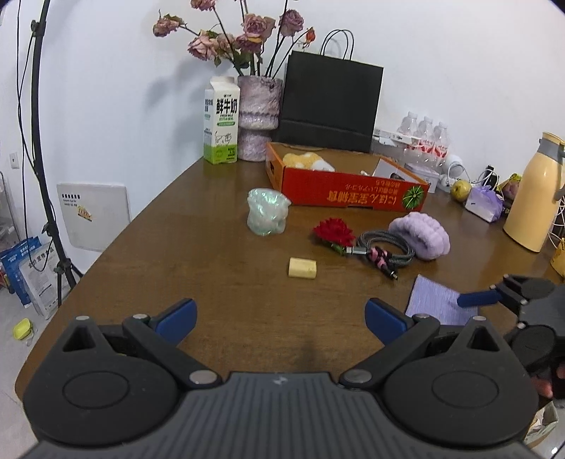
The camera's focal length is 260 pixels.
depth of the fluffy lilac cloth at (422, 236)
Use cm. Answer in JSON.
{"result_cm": 33.9}
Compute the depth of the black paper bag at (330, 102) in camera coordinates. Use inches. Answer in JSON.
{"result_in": 24.5}
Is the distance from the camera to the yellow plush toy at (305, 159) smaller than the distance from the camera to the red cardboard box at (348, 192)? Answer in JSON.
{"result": false}
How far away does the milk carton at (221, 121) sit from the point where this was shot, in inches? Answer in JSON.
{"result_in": 23.9}
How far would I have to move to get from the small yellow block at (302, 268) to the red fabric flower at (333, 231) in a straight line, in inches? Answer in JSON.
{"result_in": 3.1}
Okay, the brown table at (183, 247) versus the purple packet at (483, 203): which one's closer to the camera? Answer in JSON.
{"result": "brown table"}
